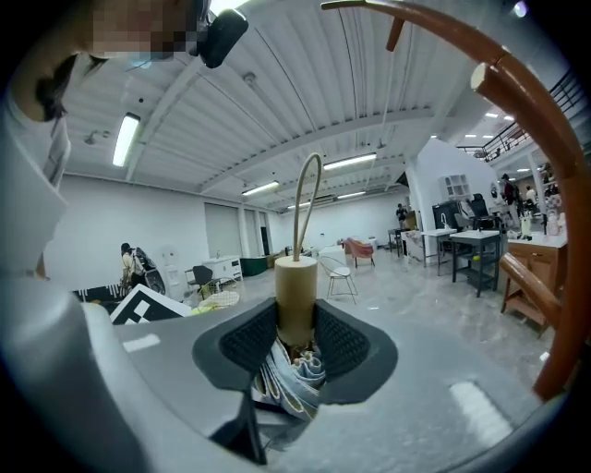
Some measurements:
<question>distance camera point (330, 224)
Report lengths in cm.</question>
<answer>Point (330, 224) sits about 496.2 cm away.</answer>
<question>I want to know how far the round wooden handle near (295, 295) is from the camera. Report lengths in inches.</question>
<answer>Maybe 3.9 in.</answer>
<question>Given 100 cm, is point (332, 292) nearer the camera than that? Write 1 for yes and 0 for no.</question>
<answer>0</answer>
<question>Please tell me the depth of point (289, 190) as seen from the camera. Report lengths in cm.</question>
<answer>435.8 cm from the camera.</answer>
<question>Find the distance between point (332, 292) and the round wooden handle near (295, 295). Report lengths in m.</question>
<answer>About 2.618 m, straight-line.</answer>
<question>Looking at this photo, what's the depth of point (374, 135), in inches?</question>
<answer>The depth is 84.7 in.</answer>
